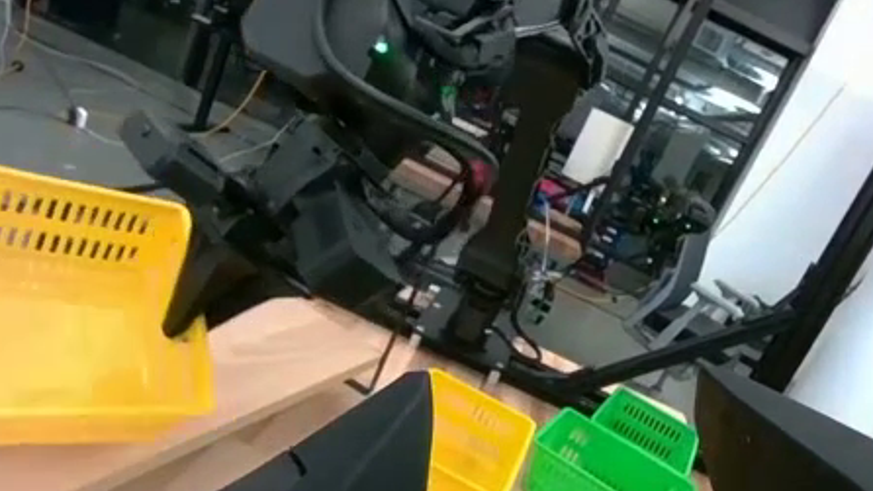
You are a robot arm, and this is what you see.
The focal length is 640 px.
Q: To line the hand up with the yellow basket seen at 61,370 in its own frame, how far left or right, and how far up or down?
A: You'd move 24.9 centimetres left and 10.1 centimetres down.
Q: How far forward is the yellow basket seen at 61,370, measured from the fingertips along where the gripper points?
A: I'd say 20.4 centimetres.
